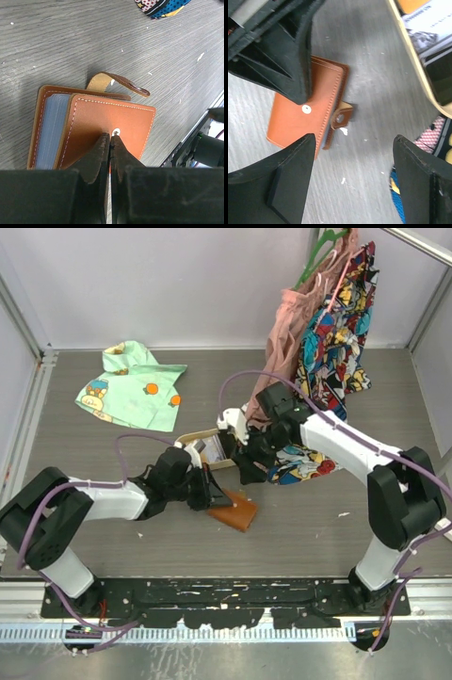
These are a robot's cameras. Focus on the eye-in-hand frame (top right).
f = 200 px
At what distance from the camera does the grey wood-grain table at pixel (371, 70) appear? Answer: 21.9 centimetres
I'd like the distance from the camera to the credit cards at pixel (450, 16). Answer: 17.1 centimetres
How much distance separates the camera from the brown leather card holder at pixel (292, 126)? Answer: 22.1 centimetres
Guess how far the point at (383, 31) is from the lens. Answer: 20.9 centimetres
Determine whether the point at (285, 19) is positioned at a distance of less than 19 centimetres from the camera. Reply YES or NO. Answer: YES
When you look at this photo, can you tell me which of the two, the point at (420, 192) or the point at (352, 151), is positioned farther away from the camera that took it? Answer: the point at (352, 151)
